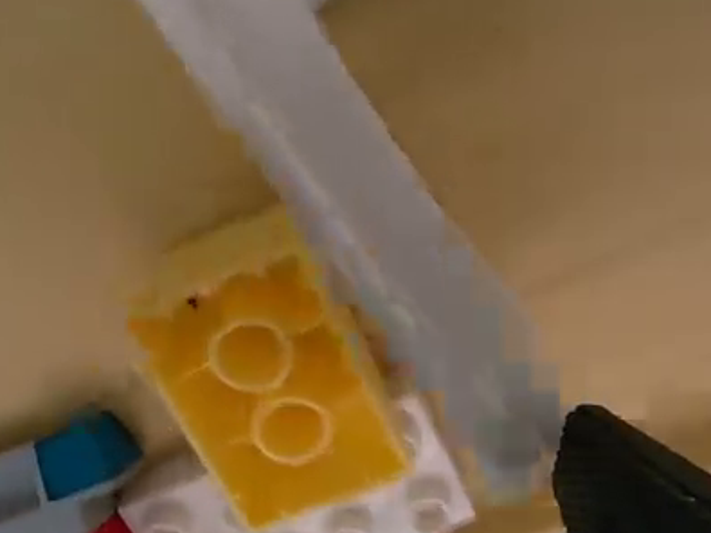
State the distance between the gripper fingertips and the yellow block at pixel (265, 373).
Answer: 2.2 cm
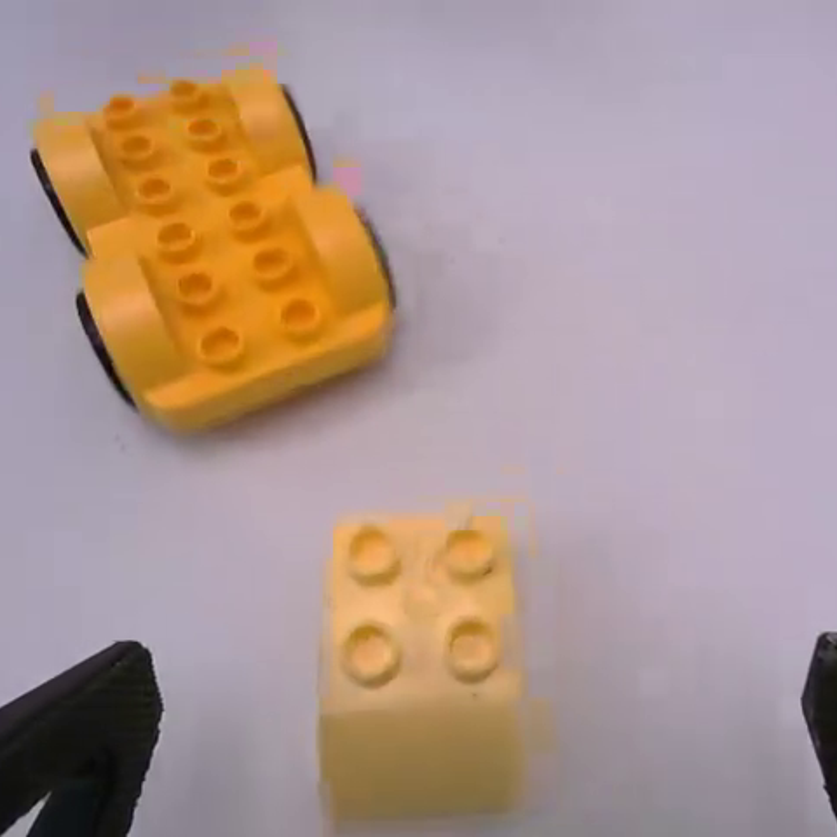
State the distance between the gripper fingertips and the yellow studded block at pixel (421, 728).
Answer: 1.4 cm
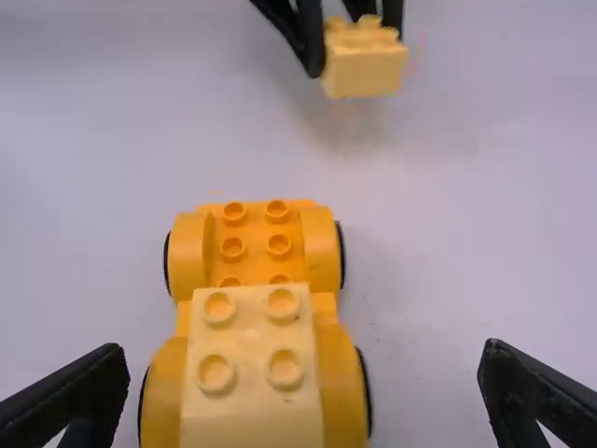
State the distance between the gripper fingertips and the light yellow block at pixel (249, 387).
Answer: 1.5 cm
